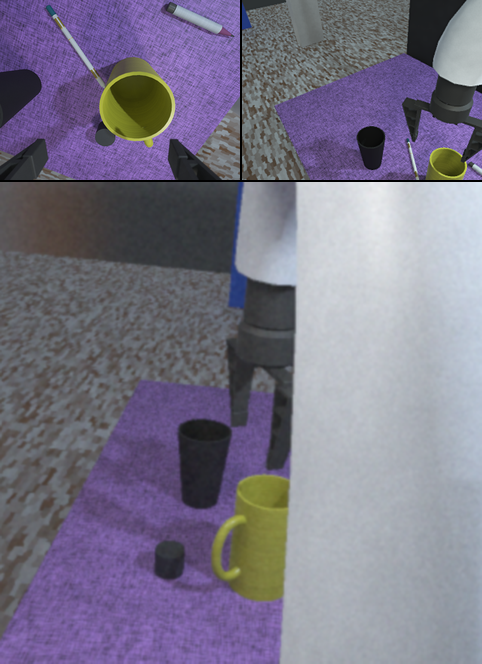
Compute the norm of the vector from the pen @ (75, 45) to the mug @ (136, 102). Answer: about 127 mm
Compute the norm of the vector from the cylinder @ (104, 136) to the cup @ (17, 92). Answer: about 139 mm
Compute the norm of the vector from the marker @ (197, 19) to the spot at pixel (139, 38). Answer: about 81 mm
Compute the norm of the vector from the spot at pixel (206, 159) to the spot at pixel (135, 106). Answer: about 1057 mm
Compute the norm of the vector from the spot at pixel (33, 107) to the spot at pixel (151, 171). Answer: about 252 mm
